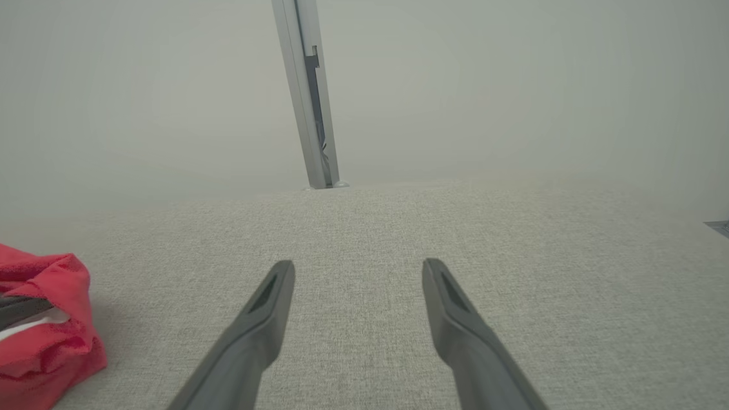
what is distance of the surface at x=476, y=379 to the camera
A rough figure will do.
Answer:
6 cm
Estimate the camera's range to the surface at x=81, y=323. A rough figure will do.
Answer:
15 cm
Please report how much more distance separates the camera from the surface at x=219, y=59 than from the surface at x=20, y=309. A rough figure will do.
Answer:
44 cm
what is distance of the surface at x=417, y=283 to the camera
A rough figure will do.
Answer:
22 cm
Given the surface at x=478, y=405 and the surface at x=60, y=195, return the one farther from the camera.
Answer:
the surface at x=60, y=195
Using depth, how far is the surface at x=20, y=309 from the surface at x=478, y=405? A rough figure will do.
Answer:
22 cm
